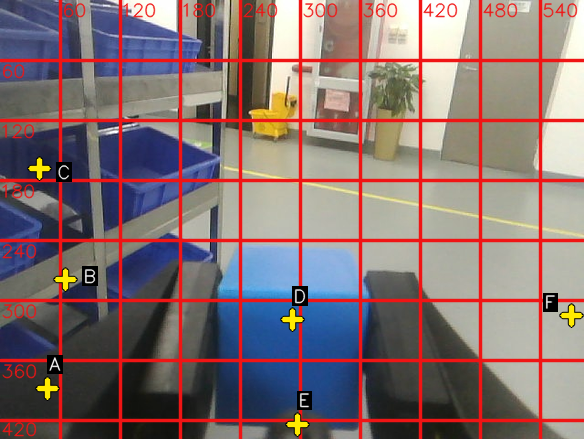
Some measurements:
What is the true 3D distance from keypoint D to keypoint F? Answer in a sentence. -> I get 239.7 cm.
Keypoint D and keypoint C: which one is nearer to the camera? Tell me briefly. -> Looks like keypoint D.
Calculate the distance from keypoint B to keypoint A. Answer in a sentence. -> My estimate is 116.6 cm.
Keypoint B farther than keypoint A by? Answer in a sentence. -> That's about 104.5 cm.
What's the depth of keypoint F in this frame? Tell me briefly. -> Roughly 204.3 cm from the viewpoint.
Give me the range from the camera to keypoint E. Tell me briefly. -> Around 8.0 cm.
